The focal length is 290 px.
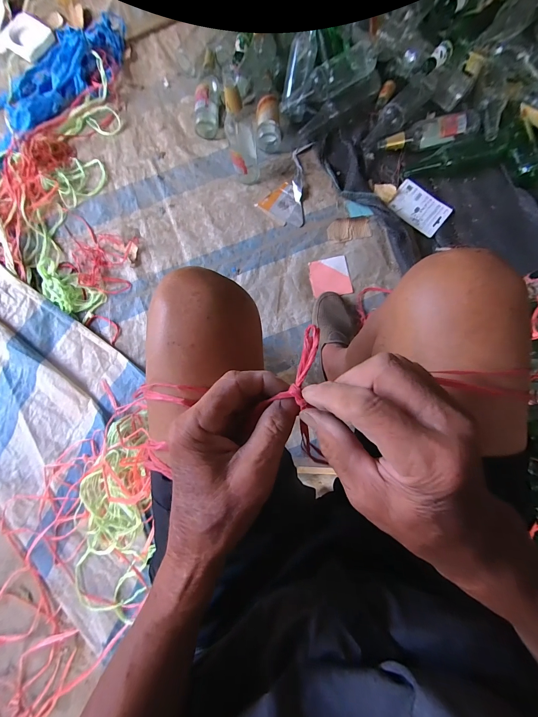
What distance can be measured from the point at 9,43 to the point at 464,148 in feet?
5.064

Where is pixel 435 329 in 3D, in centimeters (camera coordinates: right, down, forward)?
(14.6, -2.6, 25.8)

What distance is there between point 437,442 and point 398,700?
206mm

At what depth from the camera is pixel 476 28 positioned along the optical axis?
0.753m

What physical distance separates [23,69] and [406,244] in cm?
138.8

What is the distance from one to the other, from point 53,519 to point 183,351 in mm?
839

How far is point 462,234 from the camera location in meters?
0.829

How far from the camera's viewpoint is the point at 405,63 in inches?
31.32

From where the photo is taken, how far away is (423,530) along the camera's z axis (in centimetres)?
16.4

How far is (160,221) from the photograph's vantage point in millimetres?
876

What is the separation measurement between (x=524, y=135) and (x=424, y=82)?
1.057ft

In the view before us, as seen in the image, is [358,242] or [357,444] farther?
[358,242]

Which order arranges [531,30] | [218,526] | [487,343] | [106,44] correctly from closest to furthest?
[218,526], [487,343], [531,30], [106,44]

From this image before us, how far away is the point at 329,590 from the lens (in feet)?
0.852

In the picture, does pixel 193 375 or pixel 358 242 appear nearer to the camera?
pixel 193 375

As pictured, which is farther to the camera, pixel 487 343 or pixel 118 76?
pixel 118 76

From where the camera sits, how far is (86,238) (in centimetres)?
88.3

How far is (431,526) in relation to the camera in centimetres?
16.0

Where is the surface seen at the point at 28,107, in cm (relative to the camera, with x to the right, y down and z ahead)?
(-75.6, -78.6, 92.4)

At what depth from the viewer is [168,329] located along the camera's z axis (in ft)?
0.814

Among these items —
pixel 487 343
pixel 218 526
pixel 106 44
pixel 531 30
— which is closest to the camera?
pixel 218 526

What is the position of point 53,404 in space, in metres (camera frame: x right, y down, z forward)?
(-0.587, 0.126, 0.801)

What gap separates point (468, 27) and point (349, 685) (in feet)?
4.257
